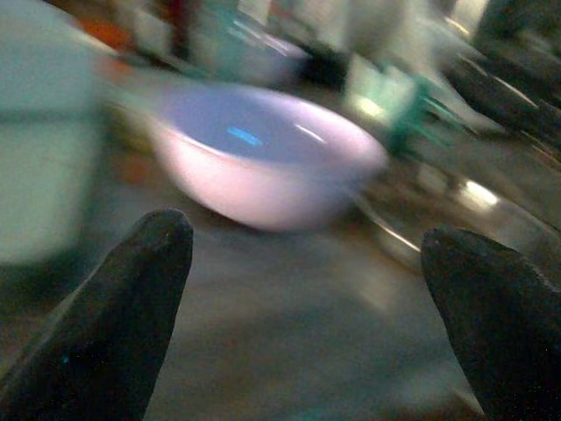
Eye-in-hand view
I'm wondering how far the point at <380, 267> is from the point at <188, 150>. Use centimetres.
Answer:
approximately 13.2 cm
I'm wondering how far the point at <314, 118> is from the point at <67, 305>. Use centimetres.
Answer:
approximately 24.5 cm
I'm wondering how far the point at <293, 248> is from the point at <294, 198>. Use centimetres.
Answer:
approximately 3.6 cm
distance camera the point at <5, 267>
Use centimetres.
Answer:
approximately 13.6 cm
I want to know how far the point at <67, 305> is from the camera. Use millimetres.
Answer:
approximately 59 mm
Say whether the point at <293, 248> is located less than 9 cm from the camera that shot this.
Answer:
no
